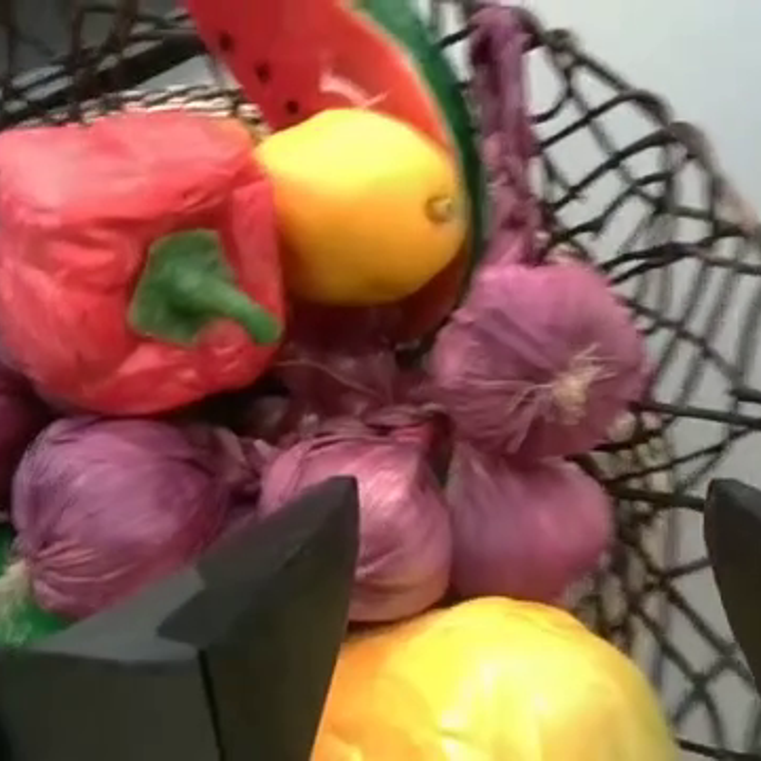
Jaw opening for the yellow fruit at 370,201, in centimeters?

About 5.0 centimeters

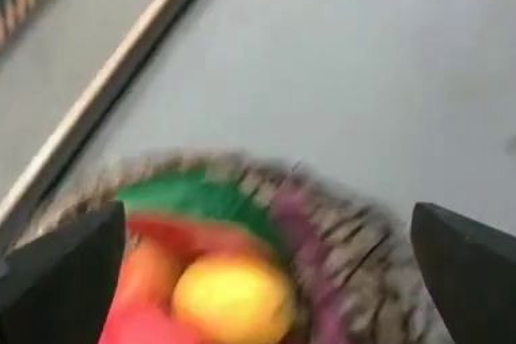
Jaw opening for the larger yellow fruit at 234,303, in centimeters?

About 6.4 centimeters

